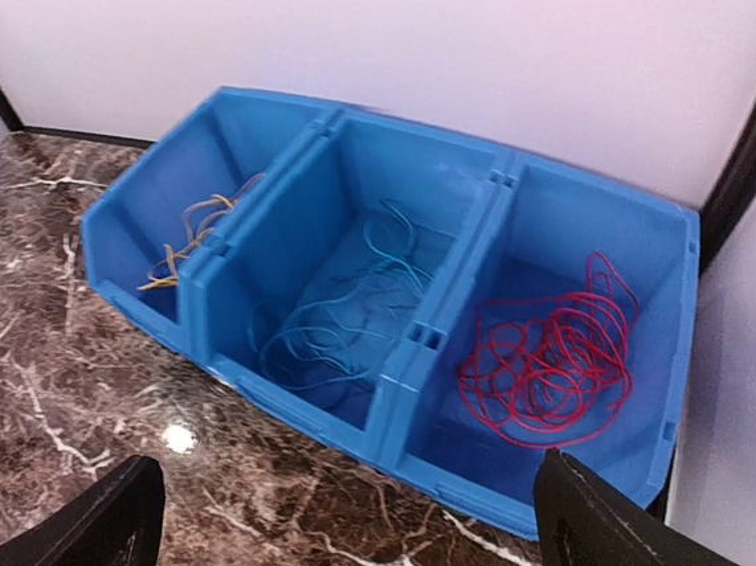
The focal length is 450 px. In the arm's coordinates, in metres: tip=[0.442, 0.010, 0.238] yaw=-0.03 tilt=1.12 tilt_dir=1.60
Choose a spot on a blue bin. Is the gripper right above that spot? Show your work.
Blue bin: pixel (232, 140)
Going straight down, the gripper lands at: (387, 539)
Gap right in the picture: about -0.147 m
Gap up in the picture: about 0.373 m
Picture right, in the arm's axes = (cos(yaw), sin(yaw)) = (cos(-0.03), sin(-0.03)) = (1.000, -0.030)
Picture up, in the arm's axes = (-sin(yaw), cos(yaw)) = (0.030, 1.000)
Move = gap right * picture right + gap up * picture up = -0.147 * (1.000, -0.030) + 0.373 * (0.030, 1.000) = (-0.136, 0.377) m
Goal = tip + move = (0.442, 0.010) + (-0.136, 0.377) = (0.306, 0.387) m
Length of the move = sqrt((-0.136)^2 + 0.377^2) = 0.401 m
Lined up (within 0.02 m)? 0.401 >= 0.02, so no
